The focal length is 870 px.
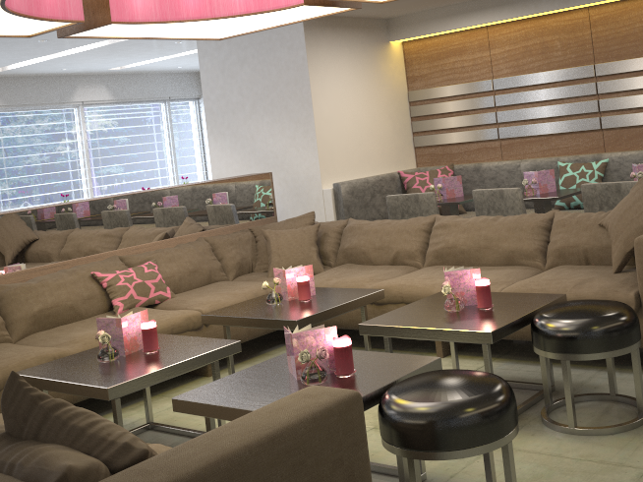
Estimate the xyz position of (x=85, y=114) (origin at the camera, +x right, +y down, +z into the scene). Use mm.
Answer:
(-3460, -1858, 12859)

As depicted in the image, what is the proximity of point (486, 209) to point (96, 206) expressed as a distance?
2.43 m

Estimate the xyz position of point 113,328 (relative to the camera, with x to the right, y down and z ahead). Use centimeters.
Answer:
(-87, 36, 379)

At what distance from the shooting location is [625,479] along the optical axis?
2902 mm

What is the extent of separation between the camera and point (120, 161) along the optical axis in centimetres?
1332

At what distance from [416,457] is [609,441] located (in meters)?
1.04

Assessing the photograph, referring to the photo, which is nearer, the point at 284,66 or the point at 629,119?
the point at 629,119

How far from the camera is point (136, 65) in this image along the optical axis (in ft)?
39.9

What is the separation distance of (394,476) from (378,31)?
4.89 metres

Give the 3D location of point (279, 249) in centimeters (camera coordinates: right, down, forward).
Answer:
(-26, 5, 549)

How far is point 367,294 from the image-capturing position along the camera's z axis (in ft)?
14.5

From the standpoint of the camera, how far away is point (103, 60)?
11070 mm

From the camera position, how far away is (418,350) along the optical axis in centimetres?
485

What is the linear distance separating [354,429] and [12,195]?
1090 centimetres

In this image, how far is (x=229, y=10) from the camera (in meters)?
4.46

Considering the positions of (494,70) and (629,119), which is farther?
(494,70)

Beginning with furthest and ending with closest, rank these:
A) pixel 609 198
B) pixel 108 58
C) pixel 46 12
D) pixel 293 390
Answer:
1. pixel 108 58
2. pixel 609 198
3. pixel 46 12
4. pixel 293 390

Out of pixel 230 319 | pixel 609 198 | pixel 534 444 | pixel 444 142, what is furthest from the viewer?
pixel 444 142

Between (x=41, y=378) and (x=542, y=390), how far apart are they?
2.06 metres

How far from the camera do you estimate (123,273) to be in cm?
497

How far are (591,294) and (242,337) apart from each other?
1.99 meters

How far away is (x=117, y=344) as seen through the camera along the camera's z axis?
12.4 feet

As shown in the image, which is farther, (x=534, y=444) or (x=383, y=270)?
(x=383, y=270)
